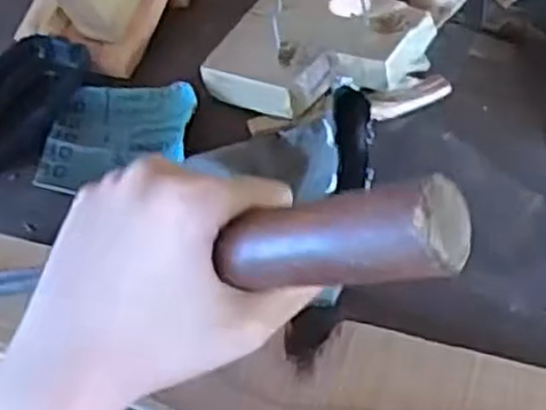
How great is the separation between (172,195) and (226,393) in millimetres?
127

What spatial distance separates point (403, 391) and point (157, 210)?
15.6cm

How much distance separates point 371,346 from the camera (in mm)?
374

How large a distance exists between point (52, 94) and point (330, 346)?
0.243 meters

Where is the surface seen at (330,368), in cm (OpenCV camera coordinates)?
(2.8, 7.4, 37.0)

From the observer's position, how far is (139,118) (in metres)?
0.499

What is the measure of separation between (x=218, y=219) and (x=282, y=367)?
12.0cm

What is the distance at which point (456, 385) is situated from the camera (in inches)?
14.12

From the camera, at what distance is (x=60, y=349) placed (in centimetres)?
27.7

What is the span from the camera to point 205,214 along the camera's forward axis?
27.3 cm

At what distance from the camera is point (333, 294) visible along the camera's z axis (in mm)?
402

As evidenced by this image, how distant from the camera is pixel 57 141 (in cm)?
47.6

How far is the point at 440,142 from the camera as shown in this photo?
469 millimetres

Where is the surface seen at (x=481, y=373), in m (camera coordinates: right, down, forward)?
(0.096, 0.077, 0.358)

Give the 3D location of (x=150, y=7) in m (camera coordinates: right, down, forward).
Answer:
(-0.079, -0.132, 0.526)

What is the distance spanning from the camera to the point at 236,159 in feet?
1.425
